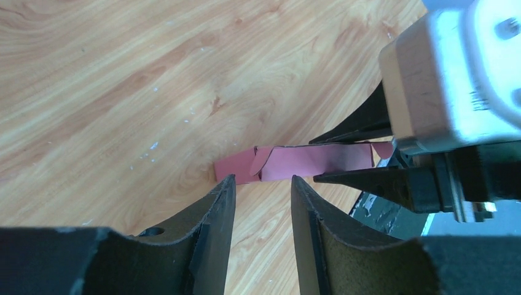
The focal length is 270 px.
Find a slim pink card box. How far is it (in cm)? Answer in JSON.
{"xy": [263, 163], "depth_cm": 18.7}
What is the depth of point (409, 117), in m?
0.085
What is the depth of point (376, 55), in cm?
42.3
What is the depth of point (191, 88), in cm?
26.6
